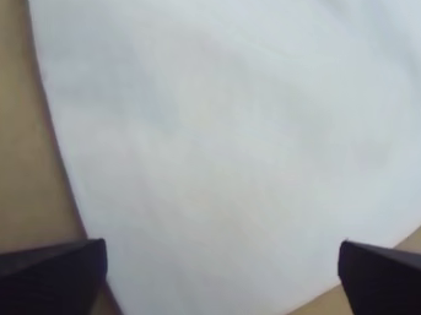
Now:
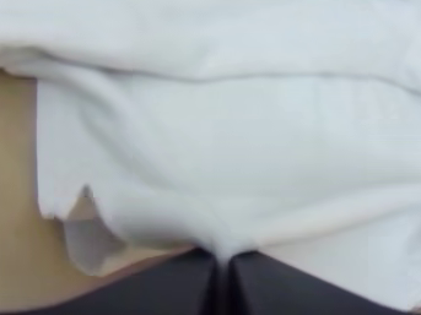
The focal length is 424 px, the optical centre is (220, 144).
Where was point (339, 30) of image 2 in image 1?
out of view
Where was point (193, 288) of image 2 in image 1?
on the gripper
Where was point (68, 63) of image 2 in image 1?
out of view
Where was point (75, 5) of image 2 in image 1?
out of view
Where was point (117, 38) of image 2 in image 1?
out of view
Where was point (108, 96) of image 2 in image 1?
out of view
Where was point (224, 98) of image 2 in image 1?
out of view
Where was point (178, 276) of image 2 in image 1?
on the gripper
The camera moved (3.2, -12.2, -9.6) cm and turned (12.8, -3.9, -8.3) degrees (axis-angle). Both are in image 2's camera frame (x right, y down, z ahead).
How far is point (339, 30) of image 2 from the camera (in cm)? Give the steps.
In image 1: out of view, so can't triangulate
Depth by eye ≈ 36.2 cm
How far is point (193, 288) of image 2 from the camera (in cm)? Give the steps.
In image 1: it moves with the camera, so can't triangulate
Depth by eye ≈ 7.4 cm
